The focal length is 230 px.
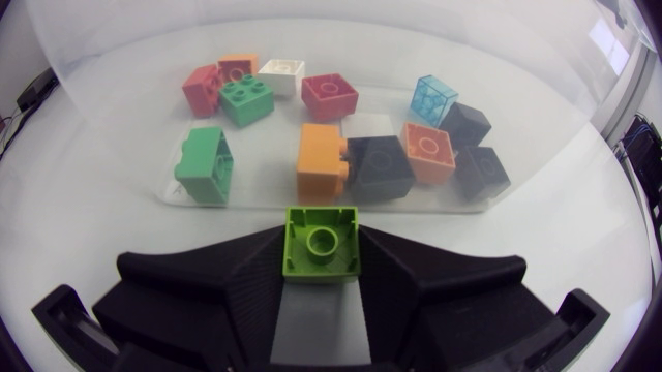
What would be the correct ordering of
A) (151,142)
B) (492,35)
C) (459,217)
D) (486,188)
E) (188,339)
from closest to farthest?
(188,339) → (486,188) → (459,217) → (151,142) → (492,35)

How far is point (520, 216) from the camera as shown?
12.9cm

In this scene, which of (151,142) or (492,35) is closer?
(151,142)

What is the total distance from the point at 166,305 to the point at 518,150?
0.136 metres

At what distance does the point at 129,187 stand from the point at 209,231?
0.080 metres

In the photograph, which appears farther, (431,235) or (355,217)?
(431,235)

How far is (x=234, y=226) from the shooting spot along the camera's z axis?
0.119 m

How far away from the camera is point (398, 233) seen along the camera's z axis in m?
0.122

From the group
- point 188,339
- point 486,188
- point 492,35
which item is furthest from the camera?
point 492,35

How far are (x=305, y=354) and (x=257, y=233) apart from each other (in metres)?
0.062

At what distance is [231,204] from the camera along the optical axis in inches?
4.92

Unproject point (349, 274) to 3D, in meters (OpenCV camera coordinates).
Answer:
(0.011, 0.041, 0.085)

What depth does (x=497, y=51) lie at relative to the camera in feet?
1.273

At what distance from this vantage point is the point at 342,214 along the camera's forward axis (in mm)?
104

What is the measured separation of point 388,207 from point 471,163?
51 mm

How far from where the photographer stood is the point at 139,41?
0.348 m

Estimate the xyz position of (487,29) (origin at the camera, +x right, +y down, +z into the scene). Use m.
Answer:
(0.369, -0.309, 0.353)

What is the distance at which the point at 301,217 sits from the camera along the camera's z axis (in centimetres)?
10.3

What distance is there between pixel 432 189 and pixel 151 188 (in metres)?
0.171

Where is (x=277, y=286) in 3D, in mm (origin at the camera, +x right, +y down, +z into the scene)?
(-17, 46, 82)

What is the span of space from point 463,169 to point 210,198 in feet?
0.417

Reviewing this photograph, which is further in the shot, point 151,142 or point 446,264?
point 151,142

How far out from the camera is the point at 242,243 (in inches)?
2.74
